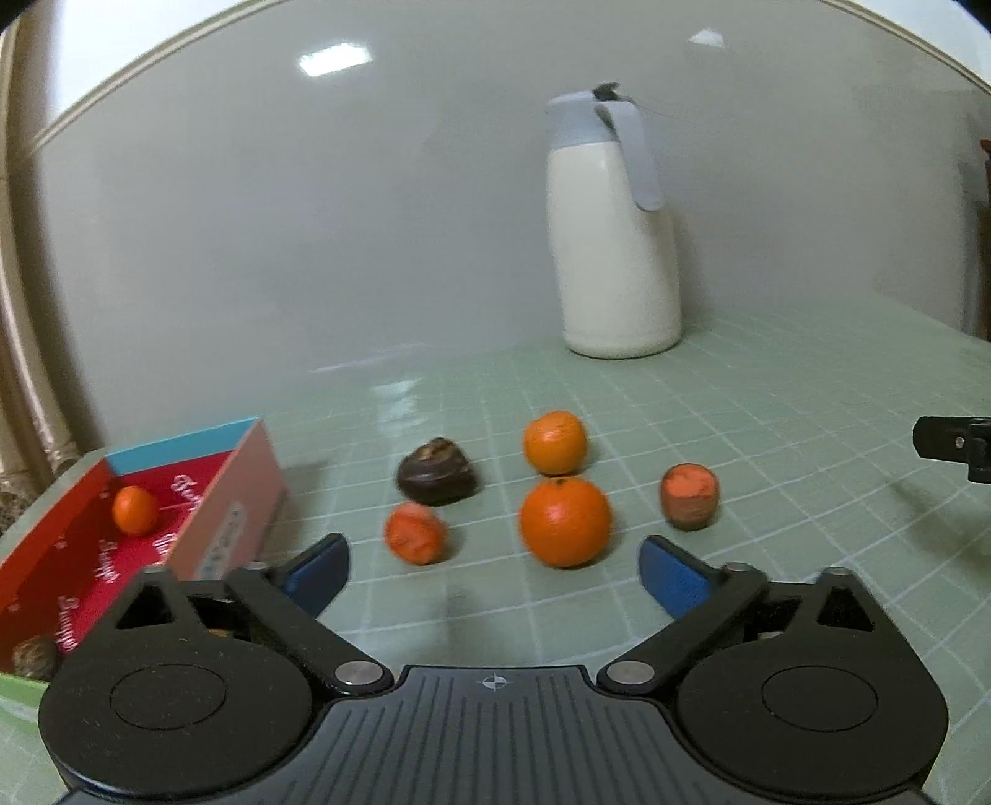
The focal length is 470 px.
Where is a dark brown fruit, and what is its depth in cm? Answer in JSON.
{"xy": [438, 471], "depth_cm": 25.9}
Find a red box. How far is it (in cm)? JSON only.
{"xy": [230, 496], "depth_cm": 22.3}
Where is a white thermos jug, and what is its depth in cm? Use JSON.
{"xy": [614, 248], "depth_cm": 38.0}
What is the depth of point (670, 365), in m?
0.398
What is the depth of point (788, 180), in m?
0.473
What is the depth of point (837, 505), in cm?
18.9
